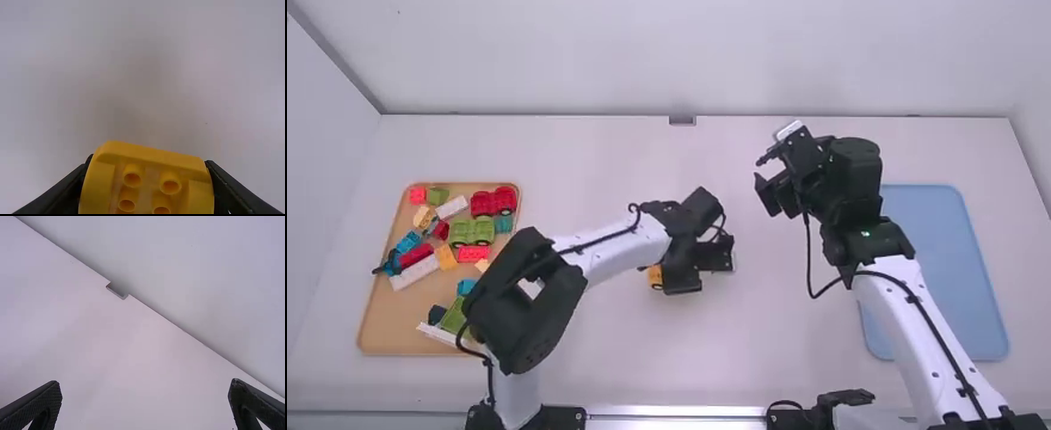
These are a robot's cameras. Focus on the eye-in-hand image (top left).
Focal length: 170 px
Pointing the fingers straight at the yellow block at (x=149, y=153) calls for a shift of 0.1cm right and 1.8cm up.
